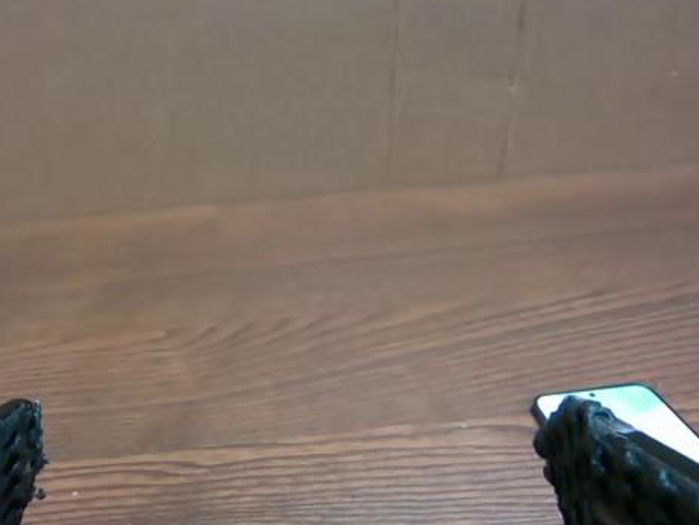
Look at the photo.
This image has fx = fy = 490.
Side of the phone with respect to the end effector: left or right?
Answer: right
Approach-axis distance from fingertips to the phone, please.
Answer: 15.3 centimeters
